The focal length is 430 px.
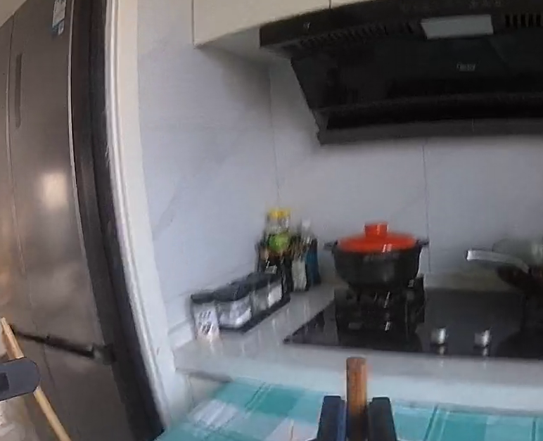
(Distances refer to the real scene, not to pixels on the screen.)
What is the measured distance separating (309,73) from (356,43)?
0.164 meters

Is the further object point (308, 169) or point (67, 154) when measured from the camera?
point (308, 169)

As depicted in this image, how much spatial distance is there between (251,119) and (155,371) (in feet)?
2.511

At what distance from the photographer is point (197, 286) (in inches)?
41.26

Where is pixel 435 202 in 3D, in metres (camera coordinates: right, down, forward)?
(0.461, -0.058, 1.166)

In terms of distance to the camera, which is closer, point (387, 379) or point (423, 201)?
point (387, 379)

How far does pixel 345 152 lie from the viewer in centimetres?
128.8

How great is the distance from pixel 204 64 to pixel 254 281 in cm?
59.0

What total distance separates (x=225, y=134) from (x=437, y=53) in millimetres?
593

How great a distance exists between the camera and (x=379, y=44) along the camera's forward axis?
97.2 cm

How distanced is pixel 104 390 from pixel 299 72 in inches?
38.83

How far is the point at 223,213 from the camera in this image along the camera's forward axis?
45.73 inches

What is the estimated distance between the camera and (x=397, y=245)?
0.923 meters

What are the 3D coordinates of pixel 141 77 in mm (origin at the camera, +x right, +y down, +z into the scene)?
(-298, -322, 902)

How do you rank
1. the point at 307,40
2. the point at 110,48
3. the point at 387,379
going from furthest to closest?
the point at 307,40 > the point at 110,48 > the point at 387,379

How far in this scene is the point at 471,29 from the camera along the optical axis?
0.831 m

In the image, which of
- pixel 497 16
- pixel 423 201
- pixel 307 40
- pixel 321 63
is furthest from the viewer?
pixel 423 201

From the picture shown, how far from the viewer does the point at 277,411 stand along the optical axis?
0.724 m

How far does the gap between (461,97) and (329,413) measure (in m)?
1.033

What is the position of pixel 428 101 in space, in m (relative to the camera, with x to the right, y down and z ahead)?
(0.380, -0.311, 1.011)

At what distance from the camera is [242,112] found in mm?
1248

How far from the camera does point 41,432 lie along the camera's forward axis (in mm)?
1464

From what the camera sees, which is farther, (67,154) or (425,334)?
(67,154)
